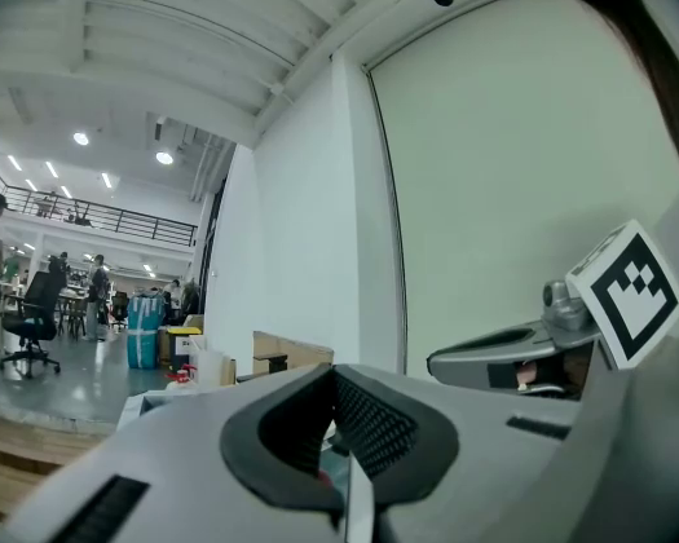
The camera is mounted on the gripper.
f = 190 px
[INFO] nearer the camera, the spot at pixel (192, 286) or the spot at pixel (422, 254): The spot at pixel (422, 254)
[INFO] the spot at pixel (480, 290) distance from viewpoint: 470 mm
[INFO] the spot at pixel (463, 193) z-depth: 535 mm
[INFO] the spot at pixel (303, 317) depth estimate: 685 mm
[INFO] the spot at pixel (313, 277) distance to camera: 680 mm
[INFO] the spot at pixel (382, 204) depth from viewpoint: 669 mm
